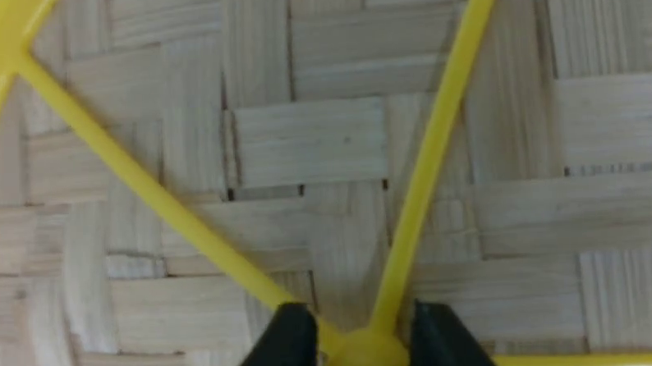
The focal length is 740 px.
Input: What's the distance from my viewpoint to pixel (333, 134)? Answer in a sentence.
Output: It's about 13.3 centimetres away.
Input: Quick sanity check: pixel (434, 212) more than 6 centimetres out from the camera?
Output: Yes.
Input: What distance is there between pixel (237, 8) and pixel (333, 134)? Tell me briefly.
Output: Roughly 2.9 centimetres in a straight line.
